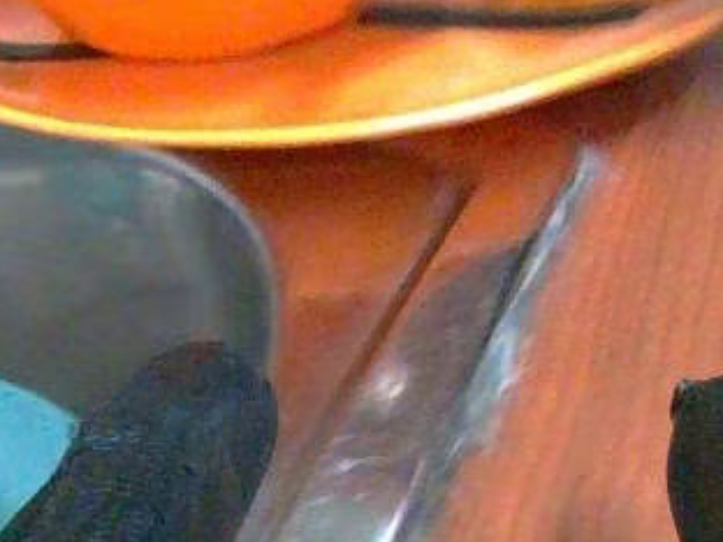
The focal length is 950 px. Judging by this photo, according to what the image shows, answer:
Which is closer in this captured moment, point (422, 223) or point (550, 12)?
point (422, 223)

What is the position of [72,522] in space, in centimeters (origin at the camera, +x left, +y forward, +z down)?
(2.1, 6.8, 1.9)

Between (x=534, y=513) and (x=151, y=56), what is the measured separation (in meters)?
0.166

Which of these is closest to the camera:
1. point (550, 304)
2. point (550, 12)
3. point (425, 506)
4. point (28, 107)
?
point (425, 506)

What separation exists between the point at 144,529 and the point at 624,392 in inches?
4.61

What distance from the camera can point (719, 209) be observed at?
0.674ft

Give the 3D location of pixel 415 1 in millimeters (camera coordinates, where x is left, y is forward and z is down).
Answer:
(-17, 301, -85)

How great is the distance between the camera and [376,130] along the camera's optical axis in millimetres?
197

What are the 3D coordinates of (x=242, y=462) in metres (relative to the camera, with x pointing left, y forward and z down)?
(0.012, 0.096, 0.020)

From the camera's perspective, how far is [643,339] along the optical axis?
176 millimetres

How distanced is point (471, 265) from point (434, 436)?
4.7 cm

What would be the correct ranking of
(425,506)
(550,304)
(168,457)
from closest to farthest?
(168,457)
(425,506)
(550,304)

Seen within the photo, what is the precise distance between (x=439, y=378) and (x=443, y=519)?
2.7 centimetres

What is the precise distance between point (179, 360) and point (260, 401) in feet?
0.035

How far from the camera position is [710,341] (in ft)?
0.568

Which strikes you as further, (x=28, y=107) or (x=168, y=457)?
(x=28, y=107)

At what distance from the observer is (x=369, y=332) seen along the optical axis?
7.01 inches

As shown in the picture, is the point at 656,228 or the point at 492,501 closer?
the point at 492,501

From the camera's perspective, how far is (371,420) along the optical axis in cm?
15.8

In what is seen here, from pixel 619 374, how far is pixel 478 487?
3.7 cm

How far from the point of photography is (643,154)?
8.87 inches

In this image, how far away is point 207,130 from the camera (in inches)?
7.87

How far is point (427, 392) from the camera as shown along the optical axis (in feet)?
0.530
